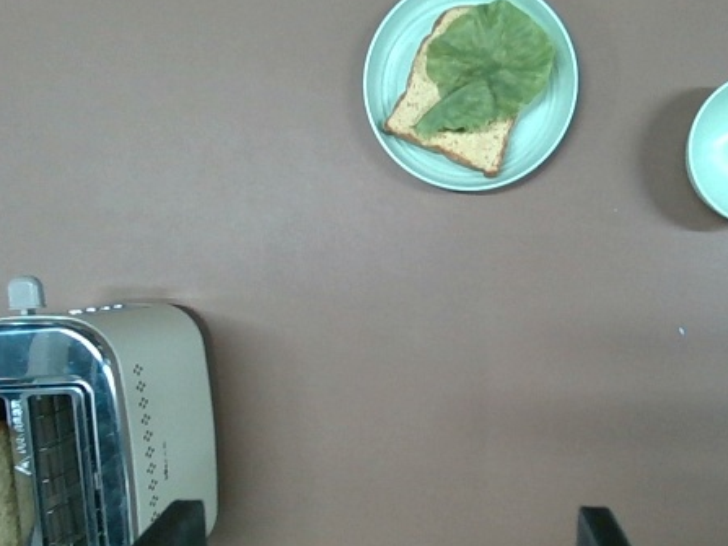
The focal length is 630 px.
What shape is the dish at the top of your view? The dish is round.
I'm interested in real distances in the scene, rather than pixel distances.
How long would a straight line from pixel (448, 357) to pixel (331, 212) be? 18.4 cm.
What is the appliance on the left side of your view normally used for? Toasting bread.
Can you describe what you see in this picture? A brownish-grey surface holds a toaster with bread in one slot, a light turquoise plate with a slice of bread topped by a green lettuce leaf, and part of another turquoise dish at the right edge, with dark gripper tips at the bottom.
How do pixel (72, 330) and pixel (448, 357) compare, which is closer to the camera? Pixel (72, 330).
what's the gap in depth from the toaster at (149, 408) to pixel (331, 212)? 11.1 cm.
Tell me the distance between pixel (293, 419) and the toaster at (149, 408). 16.4 cm.
